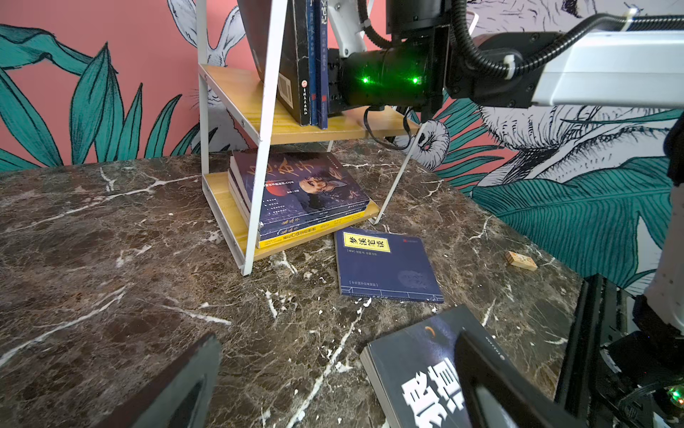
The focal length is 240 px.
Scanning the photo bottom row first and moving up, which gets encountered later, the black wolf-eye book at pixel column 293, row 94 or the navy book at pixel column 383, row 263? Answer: the black wolf-eye book
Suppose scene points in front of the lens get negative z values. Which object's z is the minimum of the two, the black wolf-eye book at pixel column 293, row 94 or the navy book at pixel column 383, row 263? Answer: the navy book
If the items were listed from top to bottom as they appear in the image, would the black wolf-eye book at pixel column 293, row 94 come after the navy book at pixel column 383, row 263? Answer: no
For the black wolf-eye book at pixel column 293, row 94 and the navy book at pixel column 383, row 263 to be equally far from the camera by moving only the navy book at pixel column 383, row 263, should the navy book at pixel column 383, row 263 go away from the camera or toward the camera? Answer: toward the camera
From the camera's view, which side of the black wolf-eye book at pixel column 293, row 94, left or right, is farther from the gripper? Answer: left
